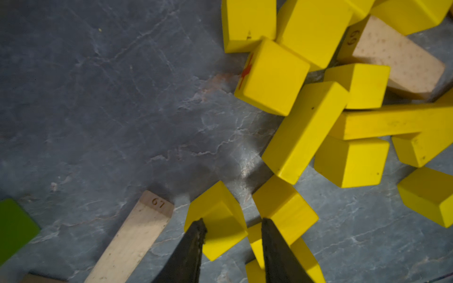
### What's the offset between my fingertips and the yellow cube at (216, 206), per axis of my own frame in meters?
0.008 m left, then 0.010 m up, then 0.007 m forward

